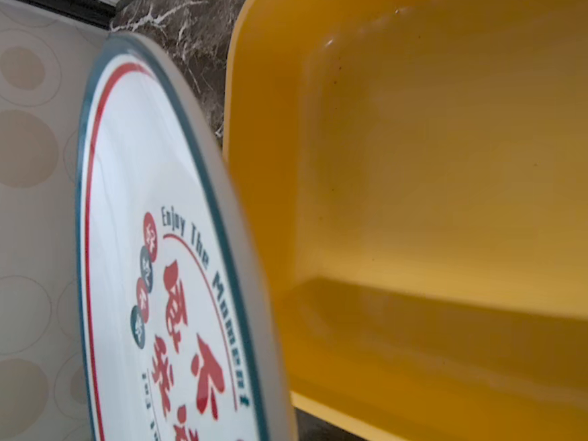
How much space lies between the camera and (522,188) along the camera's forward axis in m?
0.233

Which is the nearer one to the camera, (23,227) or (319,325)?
(319,325)

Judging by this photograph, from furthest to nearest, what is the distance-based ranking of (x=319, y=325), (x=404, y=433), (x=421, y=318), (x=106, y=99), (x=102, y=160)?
(x=319, y=325) → (x=421, y=318) → (x=404, y=433) → (x=102, y=160) → (x=106, y=99)

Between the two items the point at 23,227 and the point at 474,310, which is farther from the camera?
the point at 23,227

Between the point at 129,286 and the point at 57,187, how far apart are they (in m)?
0.573

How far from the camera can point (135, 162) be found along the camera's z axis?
6.42 inches

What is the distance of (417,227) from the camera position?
27.4 centimetres

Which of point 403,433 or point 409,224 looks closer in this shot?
point 403,433

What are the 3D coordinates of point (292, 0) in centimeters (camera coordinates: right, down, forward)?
(-0.1, -13.6, 29.7)

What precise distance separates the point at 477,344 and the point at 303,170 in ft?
0.533

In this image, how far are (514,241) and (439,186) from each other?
0.051 metres

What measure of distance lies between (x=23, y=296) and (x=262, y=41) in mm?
552

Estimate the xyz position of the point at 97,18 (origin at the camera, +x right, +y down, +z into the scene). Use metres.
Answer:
(-0.305, -0.295, 0.703)

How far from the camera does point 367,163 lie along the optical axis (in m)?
0.302

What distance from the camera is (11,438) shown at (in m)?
0.648

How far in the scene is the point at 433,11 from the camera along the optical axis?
0.270 m

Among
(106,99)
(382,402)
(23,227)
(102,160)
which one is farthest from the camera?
(23,227)

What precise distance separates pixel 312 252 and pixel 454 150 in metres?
0.121

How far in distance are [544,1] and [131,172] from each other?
217 mm

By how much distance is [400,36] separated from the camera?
287mm

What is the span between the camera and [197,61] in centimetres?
48.6

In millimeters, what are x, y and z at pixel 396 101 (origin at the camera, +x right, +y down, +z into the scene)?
(66, -71, 287)

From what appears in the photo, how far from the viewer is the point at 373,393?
245mm
